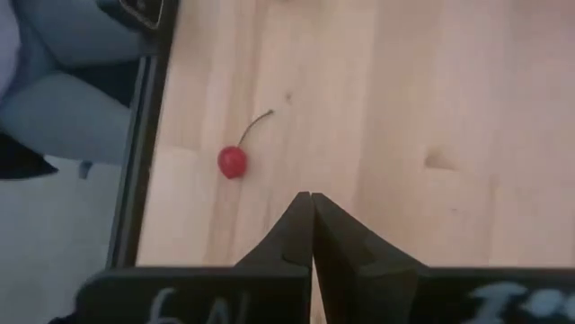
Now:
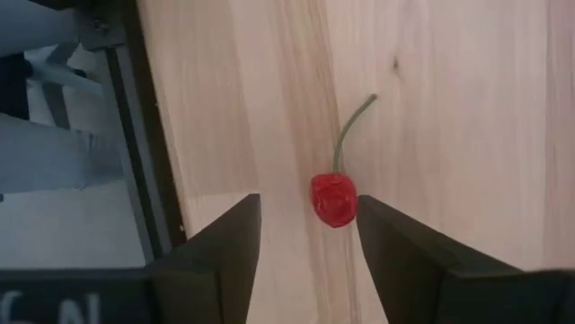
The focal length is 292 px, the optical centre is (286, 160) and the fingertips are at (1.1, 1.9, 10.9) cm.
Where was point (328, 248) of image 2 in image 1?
[226, 197]
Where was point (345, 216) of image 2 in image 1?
[234, 172]
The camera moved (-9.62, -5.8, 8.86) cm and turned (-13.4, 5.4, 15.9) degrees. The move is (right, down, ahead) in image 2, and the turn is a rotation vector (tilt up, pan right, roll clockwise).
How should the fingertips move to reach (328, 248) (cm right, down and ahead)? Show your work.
Match in image 1: (226, 197)
Lens distortion: small
Corrected for the turn = (226, 197) rotated by (13.4, -5.4, -15.9) degrees = (201, 148)
Parallax in x = 201 − 328 = -127 px
Pixels from centre = 201 − 286 = -85 px
Depth = (focal length × move right − pixels from centre × move ahead) ÷ parallax = (292 × (-9.62) − (-85) × 8.86) ÷ (-127) = (-2809.04 − (-753.1)) ÷ (-127) = -2055.94 ÷ (-127) = 16.2 cm
Right of the camera = (x − centre x) × depth ÷ focal length = (328 − 286) × 16.2 ÷ 292 = 2.3 cm
Down from the camera = (y − centre y) × depth ÷ focal length = (248 − 160) × 16.2 ÷ 292 = 4.9 cm
From the fingertips = (right, down, depth) − fingertips = (2.3, 4.9, 16.2) − (1.1, 1.9, 10.9) = (1.2, 3.0, 5.3) cm
Between the fingers? no
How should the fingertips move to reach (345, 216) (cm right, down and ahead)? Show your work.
Match in image 1: (234, 172)
Lens distortion: small
Corrected for the turn = (234, 172) rotated by (13.4, -5.4, -15.9) degrees = (200, 122)
Parallax in x = 200 − 345 = -145 px
Pixels from centre = 200 − 286 = -86 px
Depth = (focal length × move right − pixels from centre × move ahead) ÷ parallax = (292 × (-9.62) − (-86) × 8.86) ÷ (-145) = (-2809.04 − (-761.96)) ÷ (-145) = -2047.08 ÷ (-145) = 14.1 cm
Right of the camera = (x − centre x) × depth ÷ focal length = (345 − 286) × 14.1 ÷ 292 = 2.8 cm
Down from the camera = (y − centre y) × depth ÷ focal length = (216 − 160) × 14.1 ÷ 292 = 2.7 cm
From the fingertips = (right, down, depth) − fingertips = (2.8, 2.7, 14.1) − (1.1, 1.9, 10.9) = (1.7, 0.8, 3.2) cm
Between the fingers? no
